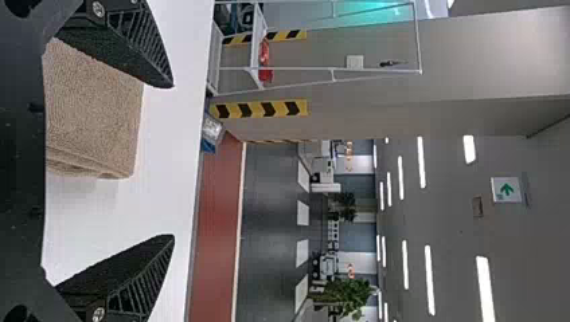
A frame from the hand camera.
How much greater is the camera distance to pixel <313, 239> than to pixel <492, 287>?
About 6.05 metres
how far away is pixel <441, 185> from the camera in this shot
About 5.01 metres
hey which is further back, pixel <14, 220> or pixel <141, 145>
Pixel <141, 145>
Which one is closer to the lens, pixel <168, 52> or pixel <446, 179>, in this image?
Pixel <168, 52>
